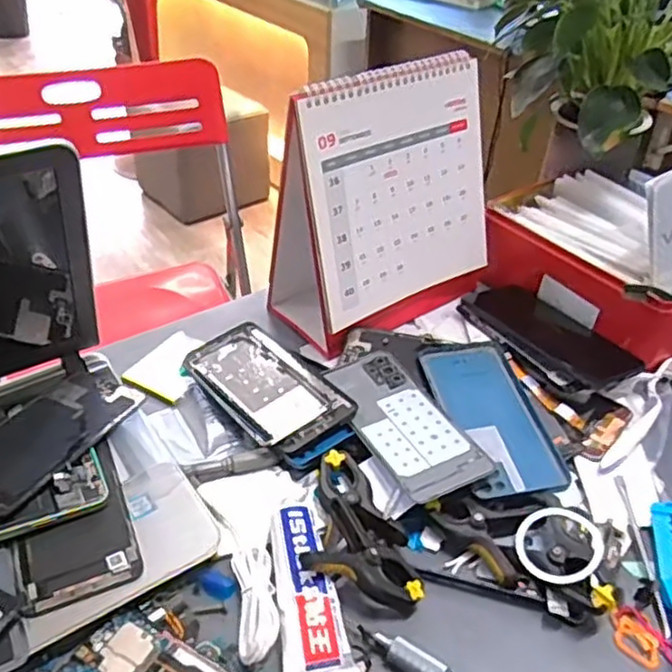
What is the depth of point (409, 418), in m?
0.535
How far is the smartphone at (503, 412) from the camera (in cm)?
55.3
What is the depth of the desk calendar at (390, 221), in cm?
62.7
